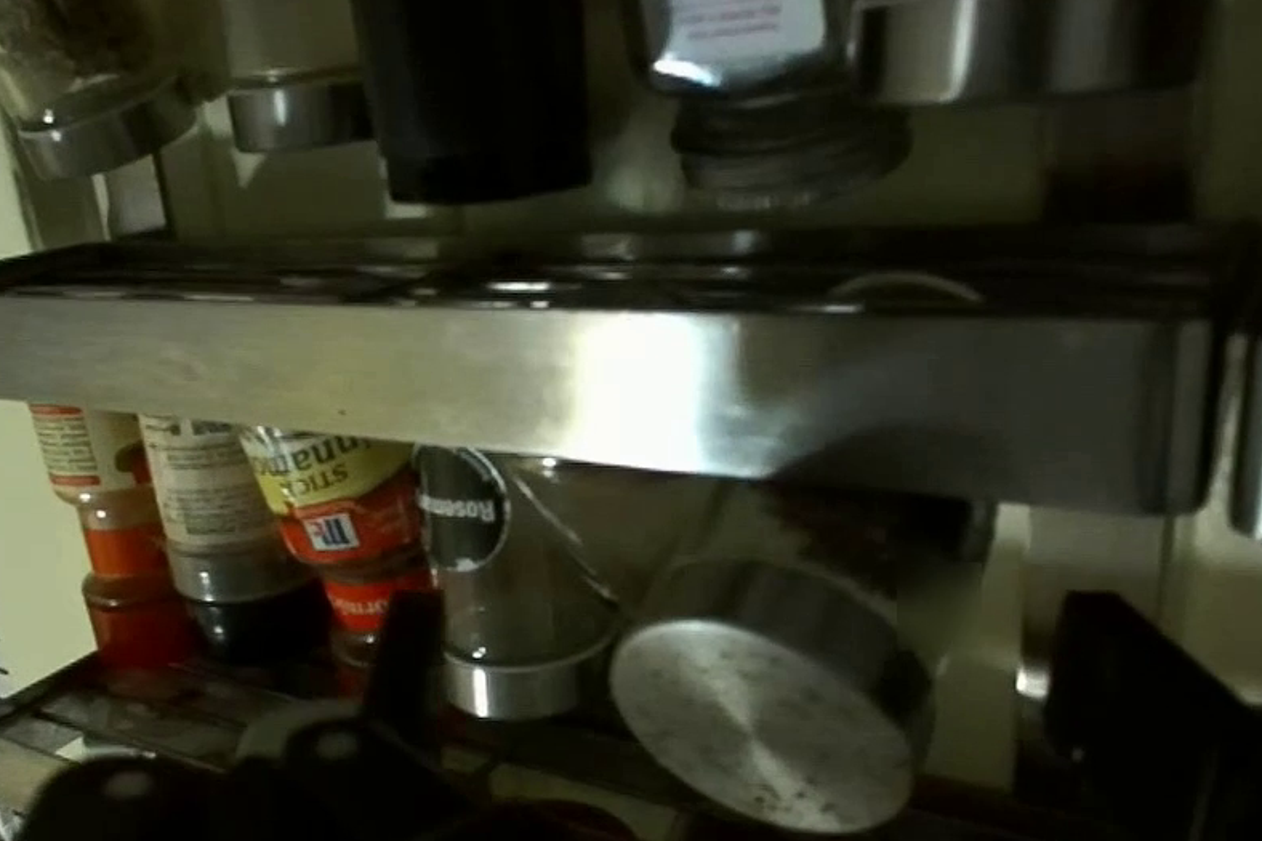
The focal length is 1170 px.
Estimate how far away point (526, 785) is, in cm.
29.4
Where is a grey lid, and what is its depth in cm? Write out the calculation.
Position in the image: (769, 689)
Edge pixels: (623, 640), (926, 741)
Span in the image = √((926 − 623)² + (741 − 640)²) = 319 px
True span ≈ 4.6 cm
Depth = focal length × true span ÷ span in the image = 1170 × 4.6 ÷ 319 = 16.9 cm
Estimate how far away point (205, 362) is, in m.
0.230
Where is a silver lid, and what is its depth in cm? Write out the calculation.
Position in the image: (87, 144)
Edge pixels: (28, 158), (194, 109)
Span in the image = √((194 − 28)² + (158 − 109)²) = 173 px
True span ≈ 4.3 cm
Depth = focal length × true span ÷ span in the image = 1170 × 4.3 ÷ 173 = 29.1 cm
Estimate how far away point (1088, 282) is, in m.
0.173
